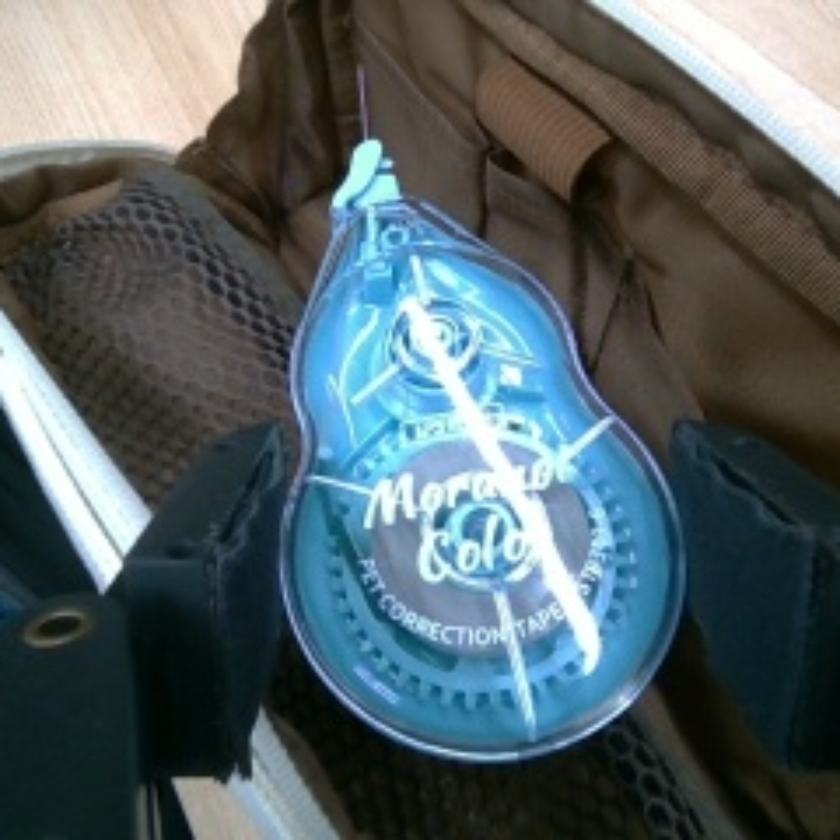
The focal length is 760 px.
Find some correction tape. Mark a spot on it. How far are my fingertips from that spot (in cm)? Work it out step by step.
Where the fingertips would meet: pixel (472, 464), depth ≈ 11.2 cm
Correction tape: pixel (481, 544), depth ≈ 8.0 cm
Ahead = object depth - fingertip depth = 8.0 - 11.2 = -3.2 cm
Right of the fingertips ≈ -0.2 cm
Down from the fingertips ≈ 0.6 cm
Total distance = sqrt(ahead^2 + right^2 + down^2) = sqrt((-3.2)^2 + (-0.2)^2 + 0.6^2) = 3.3 cm
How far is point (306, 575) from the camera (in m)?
0.084
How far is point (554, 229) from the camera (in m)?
0.152
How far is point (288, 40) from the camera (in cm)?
17.3
